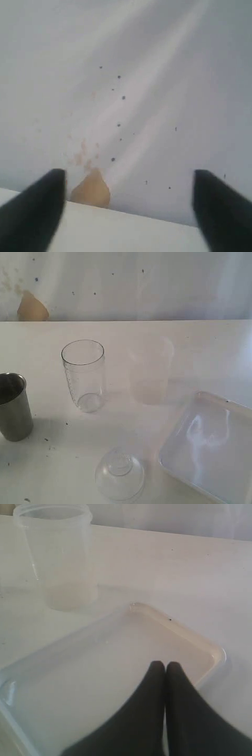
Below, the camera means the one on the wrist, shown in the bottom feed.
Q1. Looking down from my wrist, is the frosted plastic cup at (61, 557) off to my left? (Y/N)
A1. Y

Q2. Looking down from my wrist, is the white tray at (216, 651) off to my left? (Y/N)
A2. N

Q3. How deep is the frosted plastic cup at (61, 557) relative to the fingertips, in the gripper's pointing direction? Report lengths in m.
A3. approx. 0.23 m

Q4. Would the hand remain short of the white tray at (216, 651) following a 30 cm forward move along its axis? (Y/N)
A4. N

